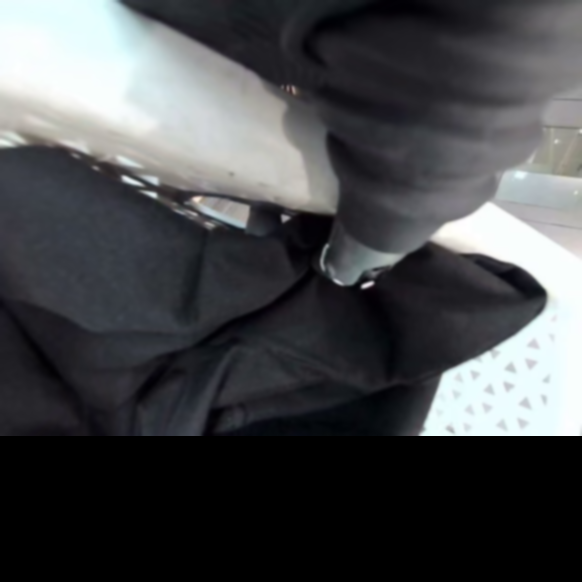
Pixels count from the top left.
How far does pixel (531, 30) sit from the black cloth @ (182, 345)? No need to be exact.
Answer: About 11 centimetres.
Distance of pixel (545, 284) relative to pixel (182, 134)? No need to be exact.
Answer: Just about 13 centimetres.
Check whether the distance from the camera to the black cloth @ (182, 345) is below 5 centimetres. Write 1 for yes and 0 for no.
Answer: 0
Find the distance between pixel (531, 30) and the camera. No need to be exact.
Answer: About 4 centimetres from the camera.
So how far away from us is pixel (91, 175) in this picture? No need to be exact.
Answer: The camera is 8 centimetres from pixel (91, 175).
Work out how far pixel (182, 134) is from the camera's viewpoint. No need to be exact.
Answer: Depth: 7 centimetres.
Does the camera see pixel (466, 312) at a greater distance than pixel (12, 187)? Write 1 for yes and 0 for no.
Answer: 1
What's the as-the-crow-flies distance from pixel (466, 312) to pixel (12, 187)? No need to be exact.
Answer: Looks like 14 centimetres.
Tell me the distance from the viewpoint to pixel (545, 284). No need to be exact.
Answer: That's 10 centimetres.
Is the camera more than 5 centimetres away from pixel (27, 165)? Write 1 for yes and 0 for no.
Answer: 1
